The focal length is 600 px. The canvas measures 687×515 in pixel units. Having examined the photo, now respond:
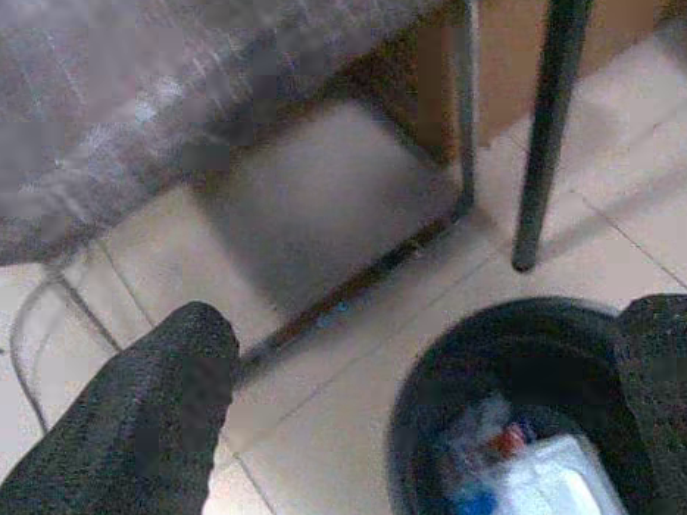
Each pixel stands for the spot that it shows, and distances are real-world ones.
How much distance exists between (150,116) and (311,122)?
1.678ft

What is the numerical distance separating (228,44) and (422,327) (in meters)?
0.440

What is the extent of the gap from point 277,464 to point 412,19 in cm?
50.2

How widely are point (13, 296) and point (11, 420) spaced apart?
17.3 cm

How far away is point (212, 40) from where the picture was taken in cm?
42.4

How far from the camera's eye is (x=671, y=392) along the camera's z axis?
0.082 metres

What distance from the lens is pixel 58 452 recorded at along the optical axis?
6.5 centimetres

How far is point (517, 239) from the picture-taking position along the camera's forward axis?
2.308 ft

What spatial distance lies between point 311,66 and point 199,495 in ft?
1.297

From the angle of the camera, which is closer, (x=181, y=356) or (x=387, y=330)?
(x=181, y=356)

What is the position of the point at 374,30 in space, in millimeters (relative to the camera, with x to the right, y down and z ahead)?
(23, -168, 454)

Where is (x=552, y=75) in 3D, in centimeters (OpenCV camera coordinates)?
(16.6, -14.4, 47.5)

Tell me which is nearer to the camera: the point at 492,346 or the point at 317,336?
the point at 492,346

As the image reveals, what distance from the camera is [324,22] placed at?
16.99 inches

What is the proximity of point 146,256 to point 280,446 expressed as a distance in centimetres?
33.0

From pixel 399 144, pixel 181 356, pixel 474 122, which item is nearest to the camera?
pixel 181 356

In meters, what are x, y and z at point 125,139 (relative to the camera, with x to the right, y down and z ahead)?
(-0.146, -0.079, 0.414)

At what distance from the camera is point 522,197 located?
630 millimetres

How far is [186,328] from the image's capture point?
0.085m

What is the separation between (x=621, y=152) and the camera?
80.8cm

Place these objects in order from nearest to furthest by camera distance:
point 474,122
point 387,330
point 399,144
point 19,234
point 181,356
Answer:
point 181,356 → point 19,234 → point 474,122 → point 387,330 → point 399,144

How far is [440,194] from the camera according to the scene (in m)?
0.828

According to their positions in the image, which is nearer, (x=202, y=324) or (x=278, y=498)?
(x=202, y=324)
